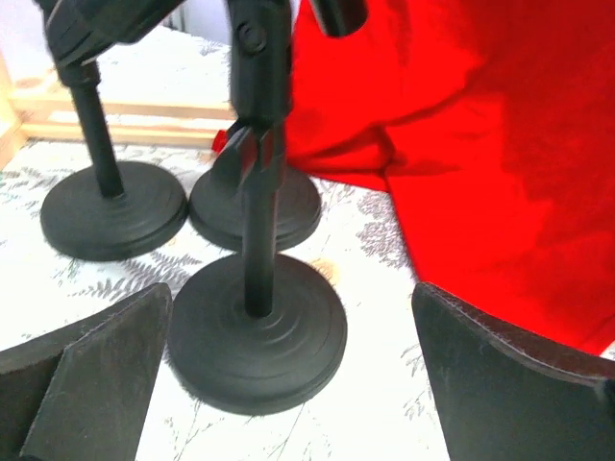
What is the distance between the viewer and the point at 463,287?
0.30 metres

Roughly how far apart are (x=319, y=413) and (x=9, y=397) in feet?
0.62

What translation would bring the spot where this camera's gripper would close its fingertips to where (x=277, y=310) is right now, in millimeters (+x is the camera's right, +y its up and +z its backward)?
(-14, -29, -103)

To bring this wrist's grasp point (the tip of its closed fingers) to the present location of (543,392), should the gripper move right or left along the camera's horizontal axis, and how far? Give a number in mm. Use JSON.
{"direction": "right", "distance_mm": 46}

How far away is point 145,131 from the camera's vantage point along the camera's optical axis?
397 mm

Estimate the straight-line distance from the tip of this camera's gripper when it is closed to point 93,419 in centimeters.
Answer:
7.6

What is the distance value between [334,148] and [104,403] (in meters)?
0.32

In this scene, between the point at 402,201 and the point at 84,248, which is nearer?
the point at 84,248

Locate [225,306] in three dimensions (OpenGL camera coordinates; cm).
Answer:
(-5.0, -4.7, -25.1)

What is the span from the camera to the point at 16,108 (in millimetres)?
373

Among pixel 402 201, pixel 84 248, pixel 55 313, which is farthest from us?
pixel 402 201

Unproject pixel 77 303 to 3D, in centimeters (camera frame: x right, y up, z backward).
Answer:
(-15.1, -4.8, -26.5)

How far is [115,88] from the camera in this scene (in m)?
0.49

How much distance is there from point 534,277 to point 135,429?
0.973 feet

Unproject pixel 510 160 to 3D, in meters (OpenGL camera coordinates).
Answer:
(0.185, 0.064, -0.379)

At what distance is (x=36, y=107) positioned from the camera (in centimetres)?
37.5

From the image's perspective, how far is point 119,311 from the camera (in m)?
0.11

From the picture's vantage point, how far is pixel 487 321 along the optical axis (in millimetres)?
104

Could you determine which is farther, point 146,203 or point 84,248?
point 146,203

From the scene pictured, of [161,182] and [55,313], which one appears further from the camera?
[161,182]

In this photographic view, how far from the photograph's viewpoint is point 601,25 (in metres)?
0.32

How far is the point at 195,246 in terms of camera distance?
1.027 feet

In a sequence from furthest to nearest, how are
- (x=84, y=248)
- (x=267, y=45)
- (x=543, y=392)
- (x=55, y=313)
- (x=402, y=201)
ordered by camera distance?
(x=402, y=201) > (x=84, y=248) > (x=55, y=313) > (x=267, y=45) > (x=543, y=392)

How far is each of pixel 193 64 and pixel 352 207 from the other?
1.131 feet

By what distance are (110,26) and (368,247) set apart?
0.23m

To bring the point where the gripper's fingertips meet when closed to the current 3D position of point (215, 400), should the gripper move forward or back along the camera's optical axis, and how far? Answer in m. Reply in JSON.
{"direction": "forward", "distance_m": 0.070}

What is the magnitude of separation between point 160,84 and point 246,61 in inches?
16.52
